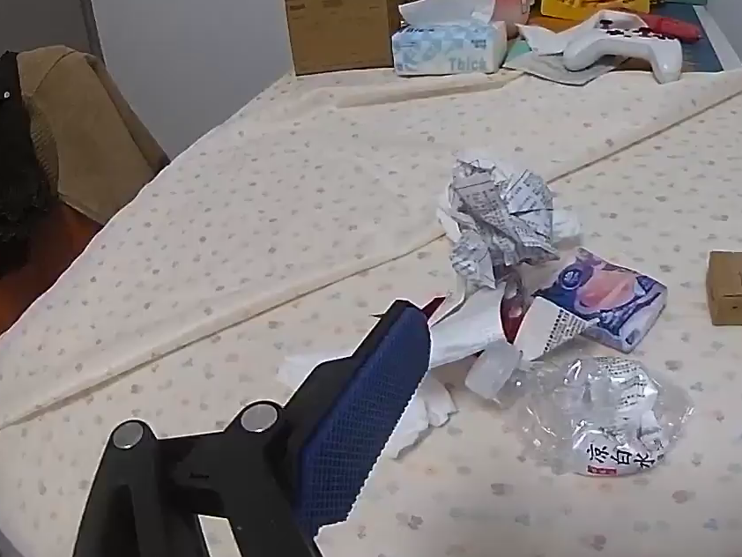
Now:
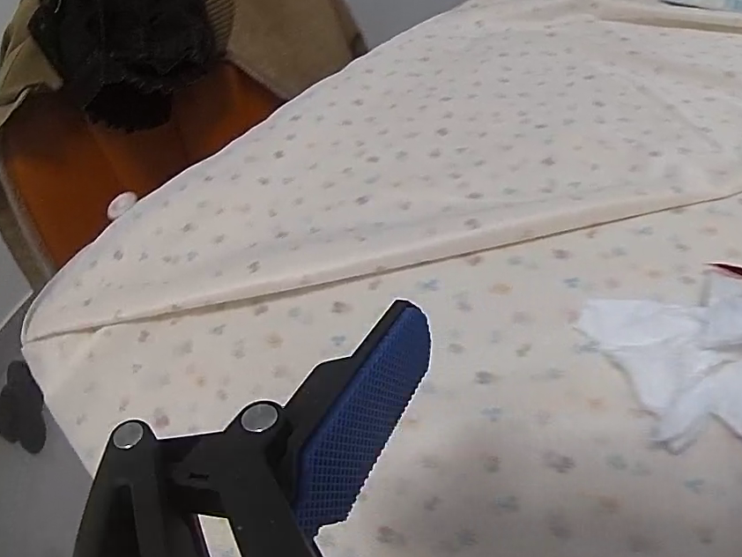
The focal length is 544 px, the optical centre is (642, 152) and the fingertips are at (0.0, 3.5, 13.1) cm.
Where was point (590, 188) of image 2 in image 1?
[299, 267]
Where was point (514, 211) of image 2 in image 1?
[241, 296]
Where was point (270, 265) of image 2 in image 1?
[89, 365]
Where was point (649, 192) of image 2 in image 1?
[339, 263]
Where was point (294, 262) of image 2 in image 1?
[103, 360]
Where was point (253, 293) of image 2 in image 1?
[82, 387]
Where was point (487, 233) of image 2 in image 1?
[219, 318]
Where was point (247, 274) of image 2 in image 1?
[75, 374]
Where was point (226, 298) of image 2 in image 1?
[67, 394]
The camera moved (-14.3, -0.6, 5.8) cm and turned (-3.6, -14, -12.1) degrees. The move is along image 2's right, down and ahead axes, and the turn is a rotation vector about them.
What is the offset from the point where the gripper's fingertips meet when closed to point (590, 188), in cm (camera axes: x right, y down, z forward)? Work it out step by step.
Match in image 1: (299, 267)
Lens distortion: too large to triangulate
Depth by eye ≈ 33.7 cm
Right of the camera = (x - centre x) × depth / focal length = (590 - 642) × 33.7 / 544 = -3.2 cm
Down from the camera = (y - centre y) × depth / focal length = (188 - 152) × 33.7 / 544 = 2.2 cm
Offset = (right, down, depth) - fingertips = (-3.2, 2.2, 33.7) - (0.0, 3.5, 13.1) = (-3.2, -1.3, 20.6) cm
Between the fingers? no
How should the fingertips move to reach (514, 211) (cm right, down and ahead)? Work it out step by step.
Match in image 1: (241, 296)
Lens distortion: too large to triangulate
Depth by eye ≈ 29.9 cm
Right of the camera ≈ -7.2 cm
Down from the camera ≈ 3.3 cm
Offset = (right, down, depth) - fingertips = (-7.2, 3.3, 29.9) - (0.0, 3.5, 13.1) = (-7.2, -0.2, 16.8) cm
Between the fingers? no
